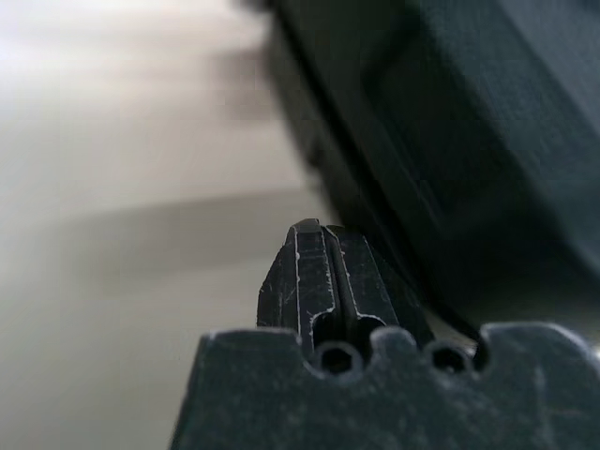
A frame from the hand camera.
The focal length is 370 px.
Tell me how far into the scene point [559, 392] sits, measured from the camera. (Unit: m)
approximately 0.046m
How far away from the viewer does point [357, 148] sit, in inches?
approximately 3.3in
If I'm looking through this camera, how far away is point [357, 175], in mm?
approximately 85mm
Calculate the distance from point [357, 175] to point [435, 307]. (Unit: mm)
approximately 33mm
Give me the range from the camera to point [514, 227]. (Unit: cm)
approximately 6.0cm
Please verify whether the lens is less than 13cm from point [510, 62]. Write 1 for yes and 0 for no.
1
